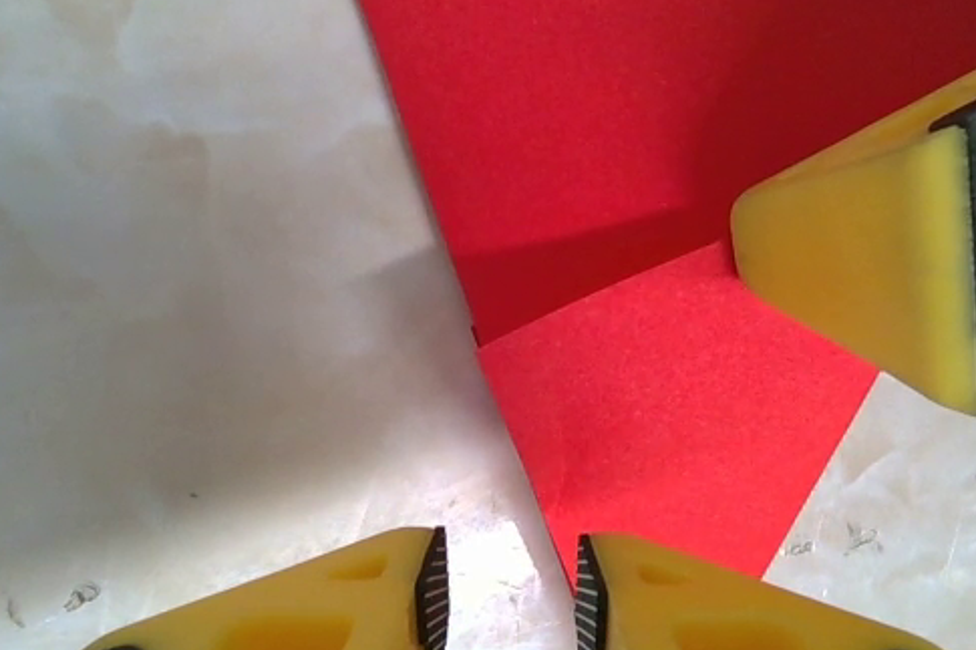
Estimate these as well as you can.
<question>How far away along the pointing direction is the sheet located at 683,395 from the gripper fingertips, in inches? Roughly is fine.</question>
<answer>2in or so.</answer>
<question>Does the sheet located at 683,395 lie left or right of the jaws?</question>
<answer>My answer: right.</answer>
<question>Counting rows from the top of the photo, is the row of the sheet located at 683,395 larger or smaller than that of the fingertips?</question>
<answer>The row number is smaller for the sheet located at 683,395.</answer>
